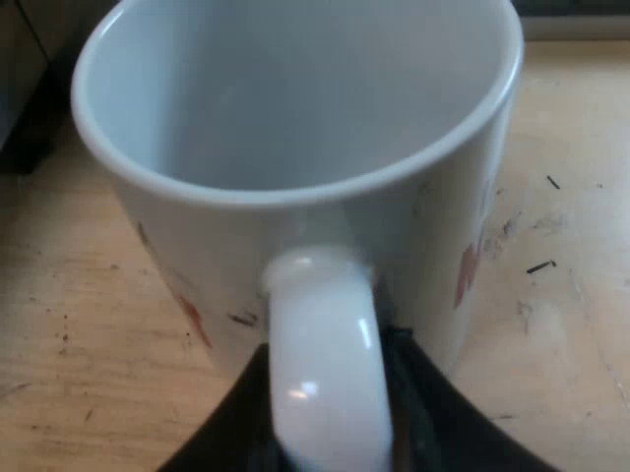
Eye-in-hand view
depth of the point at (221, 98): 14.4 cm
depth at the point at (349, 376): 8.4 cm
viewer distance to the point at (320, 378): 8.4 cm
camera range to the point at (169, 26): 12.4 cm
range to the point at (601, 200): 20.5 cm
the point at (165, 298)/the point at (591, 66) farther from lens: The point at (591, 66)
